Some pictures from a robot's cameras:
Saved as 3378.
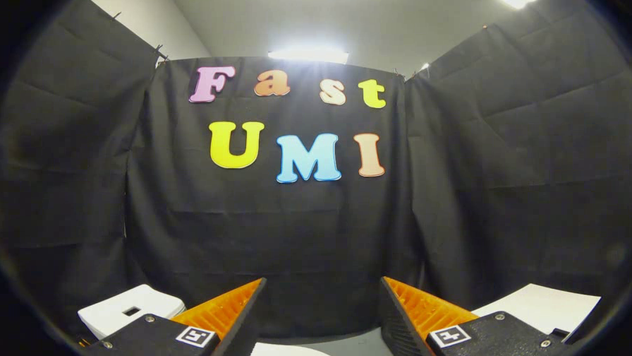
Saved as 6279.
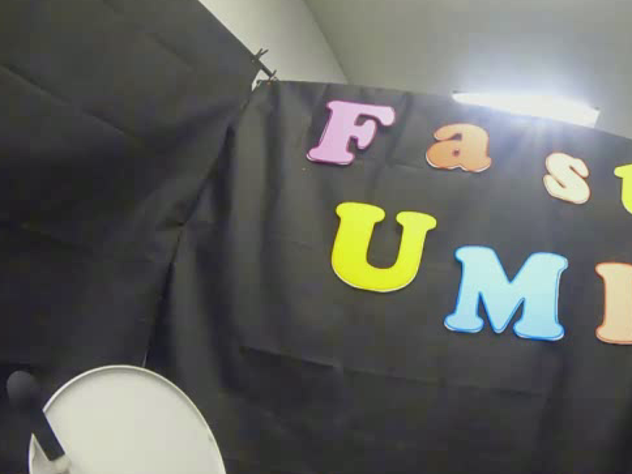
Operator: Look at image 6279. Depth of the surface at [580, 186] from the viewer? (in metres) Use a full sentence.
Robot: Seen from the camera, the surface at [580, 186] lies at a depth of 1.30 meters.
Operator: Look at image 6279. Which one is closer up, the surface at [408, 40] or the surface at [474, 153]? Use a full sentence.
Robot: Of the surface at [408, 40] and the surface at [474, 153], the lower depth value goes to the surface at [474, 153].
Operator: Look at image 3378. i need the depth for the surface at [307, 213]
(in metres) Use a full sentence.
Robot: The surface at [307, 213] is at a depth of 1.21 meters.
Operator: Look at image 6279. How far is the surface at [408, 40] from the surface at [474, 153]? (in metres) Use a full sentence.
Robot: As the crow flies, the surface at [408, 40] to the surface at [474, 153] is 1.86 meters.
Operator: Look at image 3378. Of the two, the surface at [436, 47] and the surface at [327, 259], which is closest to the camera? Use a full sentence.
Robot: Between the surface at [327, 259] and the surface at [436, 47], the nearer to the camera turns out to be the surface at [327, 259].
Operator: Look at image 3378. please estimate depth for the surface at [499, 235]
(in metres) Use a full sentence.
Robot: From the lens, the surface at [499, 235] is about 0.65 meters away.
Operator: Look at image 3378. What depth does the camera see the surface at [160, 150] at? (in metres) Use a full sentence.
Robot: From where the picture was taken, the surface at [160, 150] is about 1.10 meters away.
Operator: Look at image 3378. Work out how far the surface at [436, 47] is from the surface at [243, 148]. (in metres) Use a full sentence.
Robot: The surface at [436, 47] and the surface at [243, 148] are 2.80 meters apart.
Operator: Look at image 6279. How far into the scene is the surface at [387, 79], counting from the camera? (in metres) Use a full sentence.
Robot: From where the picture was taken, the surface at [387, 79] is about 3.31 meters away.
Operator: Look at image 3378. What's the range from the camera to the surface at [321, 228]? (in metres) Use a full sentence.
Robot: As far as I can tell, the surface at [321, 228] is 1.20 meters from the camera.
